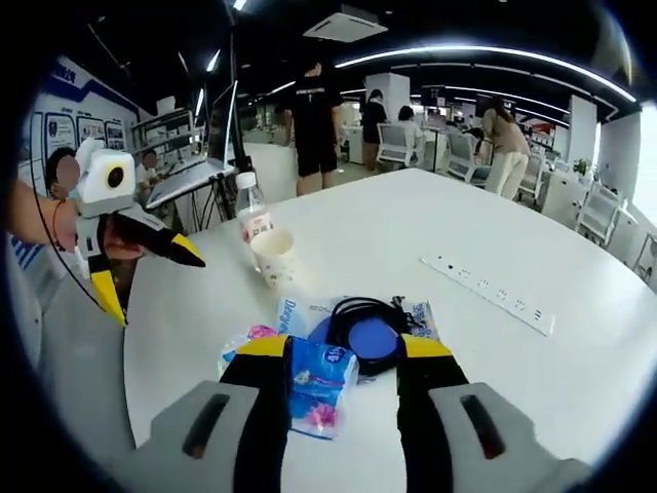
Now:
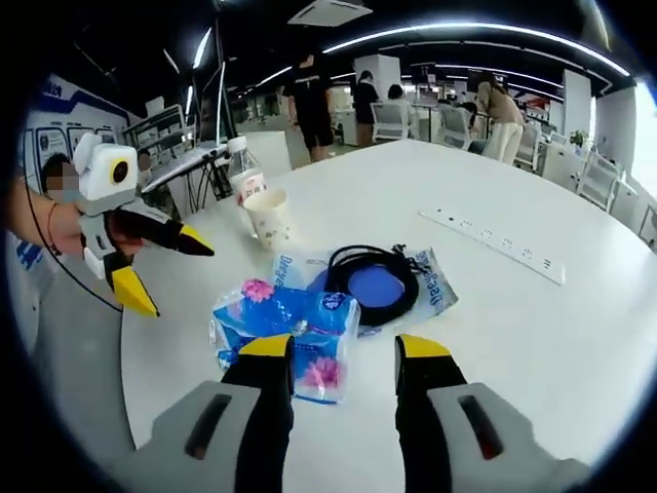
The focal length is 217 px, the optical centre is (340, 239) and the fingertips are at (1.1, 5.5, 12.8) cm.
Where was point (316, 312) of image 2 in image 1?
[319, 364]
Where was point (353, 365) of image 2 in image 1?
[352, 412]
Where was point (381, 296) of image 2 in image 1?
[378, 347]
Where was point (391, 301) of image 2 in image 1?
[387, 352]
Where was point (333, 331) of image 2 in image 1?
[332, 381]
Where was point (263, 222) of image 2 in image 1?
[269, 266]
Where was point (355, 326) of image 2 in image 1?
[353, 376]
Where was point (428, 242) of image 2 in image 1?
[426, 294]
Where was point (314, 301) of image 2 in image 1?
[317, 353]
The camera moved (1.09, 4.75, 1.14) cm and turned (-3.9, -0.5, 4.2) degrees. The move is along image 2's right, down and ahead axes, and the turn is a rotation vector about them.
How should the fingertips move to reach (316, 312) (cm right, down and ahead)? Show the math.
Same point in image 1: (319, 364)
Lens distortion: too large to triangulate
Depth ~ 18.9 cm
Right of the camera ~ -2.2 cm
Down from the camera ~ 6.7 cm
From the fingertips = (right, down, depth) - fingertips = (-2.2, 6.7, 18.9) - (1.1, 5.5, 12.8) = (-3.3, 1.2, 6.1) cm
Between the fingers? no
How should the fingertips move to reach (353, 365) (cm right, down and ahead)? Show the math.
Same point in image 1: (352, 412)
Lens distortion: too large to triangulate
Depth ~ 17.6 cm
Right of the camera ~ 1.3 cm
Down from the camera ~ 11.7 cm
From the fingertips = (right, down, depth) - fingertips = (1.3, 11.7, 17.6) - (1.1, 5.5, 12.8) = (0.2, 6.2, 4.8) cm
Between the fingers? no
